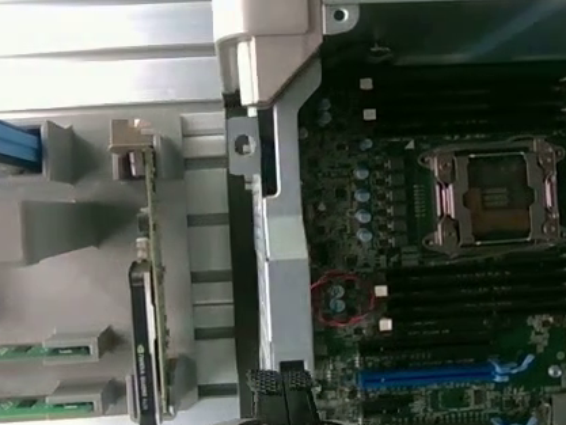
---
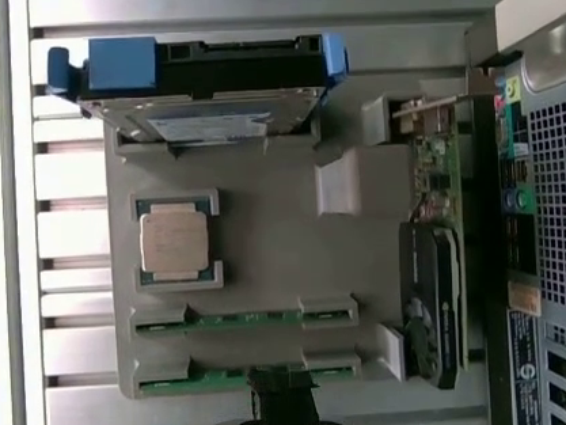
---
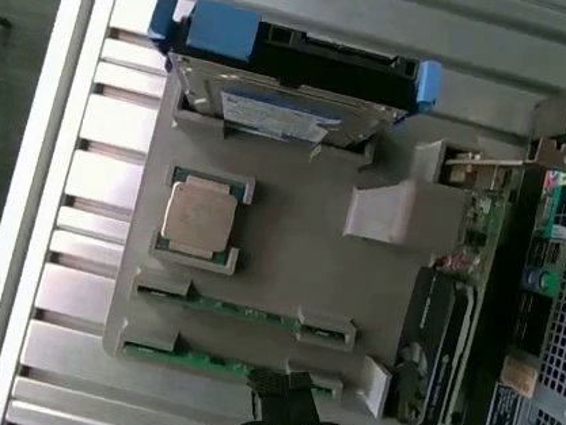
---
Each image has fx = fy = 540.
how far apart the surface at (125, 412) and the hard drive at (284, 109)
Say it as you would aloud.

Two hundred thirty-nine millimetres.

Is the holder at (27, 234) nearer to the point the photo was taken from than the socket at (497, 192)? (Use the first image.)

Yep.

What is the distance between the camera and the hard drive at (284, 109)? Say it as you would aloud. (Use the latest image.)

Two hundred fifty-nine millimetres.

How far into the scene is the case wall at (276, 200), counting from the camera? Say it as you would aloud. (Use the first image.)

Two hundred twenty-five millimetres.

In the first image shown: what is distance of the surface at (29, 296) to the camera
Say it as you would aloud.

Three hundred fifty-seven millimetres.

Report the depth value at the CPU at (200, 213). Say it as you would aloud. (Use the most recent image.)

Three hundred forty-three millimetres.

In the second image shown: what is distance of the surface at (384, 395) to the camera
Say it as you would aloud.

Three hundred seventy-four millimetres.

